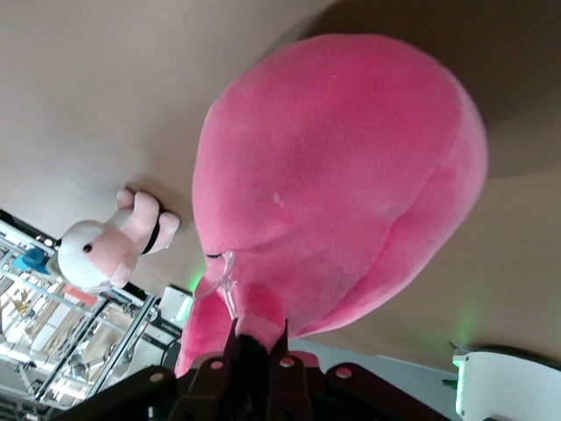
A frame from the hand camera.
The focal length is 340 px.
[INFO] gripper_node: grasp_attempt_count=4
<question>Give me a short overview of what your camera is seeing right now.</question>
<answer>A large plush object is close to the dark gripper at the bottom of the view, against a plain beige-grey surface. A smaller stuffed toy lies to the left, and a white object with a green glow is at the lower right. Metal framing and clutter show in the lower left corner.</answer>
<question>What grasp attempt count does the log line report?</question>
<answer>4 attempts</answer>
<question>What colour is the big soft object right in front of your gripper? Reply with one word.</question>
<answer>Pink</answer>
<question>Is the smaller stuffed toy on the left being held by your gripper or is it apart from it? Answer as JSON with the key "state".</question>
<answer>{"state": "apart from the gripper"}</answer>
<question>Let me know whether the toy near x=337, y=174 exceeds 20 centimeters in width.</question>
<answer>nope</answer>
